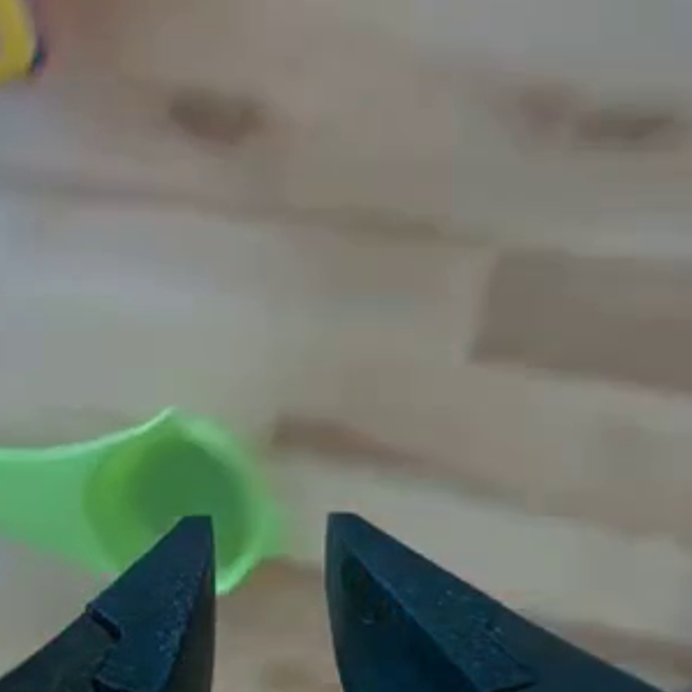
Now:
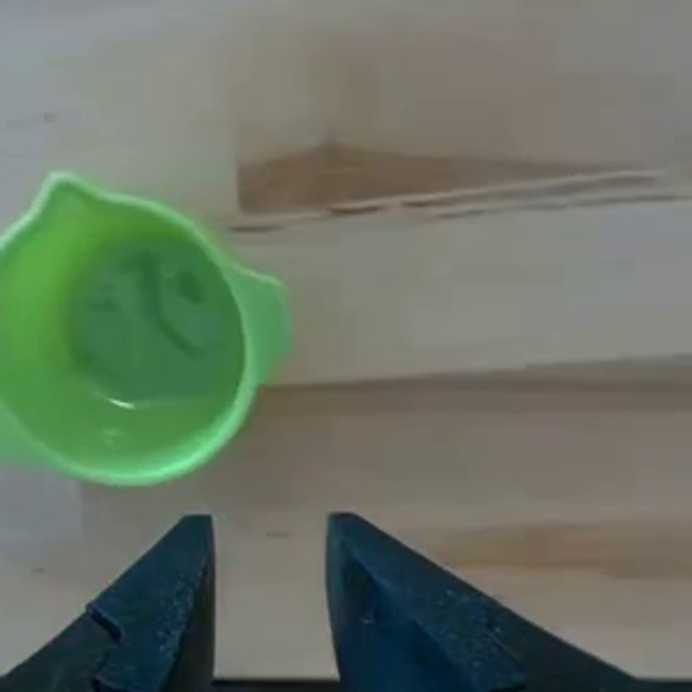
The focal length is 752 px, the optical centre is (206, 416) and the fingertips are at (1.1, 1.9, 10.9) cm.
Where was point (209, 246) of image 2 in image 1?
[249, 478]
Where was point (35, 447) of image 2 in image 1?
[99, 560]
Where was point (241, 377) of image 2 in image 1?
[248, 545]
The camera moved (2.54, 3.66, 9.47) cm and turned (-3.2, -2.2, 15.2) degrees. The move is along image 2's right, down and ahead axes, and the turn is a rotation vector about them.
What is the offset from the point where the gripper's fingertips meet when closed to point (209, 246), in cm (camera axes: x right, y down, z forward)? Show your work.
Match in image 1: (249, 478)
Lens distortion: small
Without the rotation = (249, 478) rotated by (3.2, 2.2, -15.2) degrees = (287, 419)
Parallax in y = 419 - 246 = 173 px
Pixels from centre = 419 - 416 = 3 px
Depth = (focal length * move down - pixels from centre * move ahead) / parallax = (752 * 3.66 - 3 * 9.47) / 173 = (2752.32 - 28.41) / 173 = 2723.91 / 173 = 15.7 cm
Right of the camera = (x - centre x) * depth / focal length = (209 - 206) * 15.7 / 752 = 0.1 cm
Down from the camera = (y - centre y) * depth / focal length = (246 - 416) * 15.7 / 752 = -3.5 cm
From the fingertips = (right, down, depth) - fingertips = (0.1, -3.5, 15.7) - (1.1, 1.9, 10.9) = (-1.0, -5.4, 4.8) cm
Would the fingertips close on that exact spot? no
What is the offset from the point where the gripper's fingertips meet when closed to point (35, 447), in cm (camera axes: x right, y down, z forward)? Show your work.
Match in image 1: (99, 560)
Lens distortion: small
Without the rotation = (99, 560) rotated by (3.2, 2.2, -15.2) degrees = (164, 536)
Parallax in x = 164 - 35 = 129 px
Pixels from centre = 164 - 206 = -42 px
Depth = (focal length * move right - pixels from centre * move ahead) / parallax = (752 * 2.54 - (-42) * 9.47) / 129 = (1910.08 - (-397.74)) / 129 = 2307.82 / 129 = 17.9 cm
Right of the camera = (x - centre x) * depth / focal length = (35 - 206) * 17.9 / 752 = -4.1 cm
Down from the camera = (y - centre y) * depth / focal length = (447 - 416) * 17.9 / 752 = 0.7 cm
From the fingertips = (right, down, depth) - fingertips = (-4.1, 0.7, 17.9) - (1.1, 1.9, 10.9) = (-5.2, -1.2, 7.0) cm
Would the fingertips close on that exact spot? no
